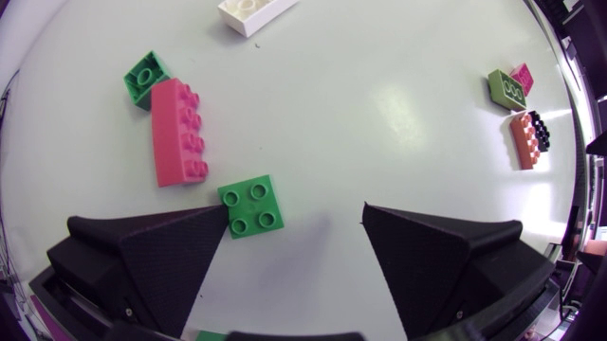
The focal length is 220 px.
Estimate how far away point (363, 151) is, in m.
0.14
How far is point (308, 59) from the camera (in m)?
0.15
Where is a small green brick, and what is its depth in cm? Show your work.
Position in the image: (248, 206)
Endpoints: (243, 181), (258, 233)
Span in pixels = √((258 - 243)² + (233 - 181)²) = 54 px
Physical span ≈ 3.0 cm
Depth = focal length × physical span / span in pixels = 220 × 3.0 / 54 = 12.2 cm
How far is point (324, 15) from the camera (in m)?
0.15
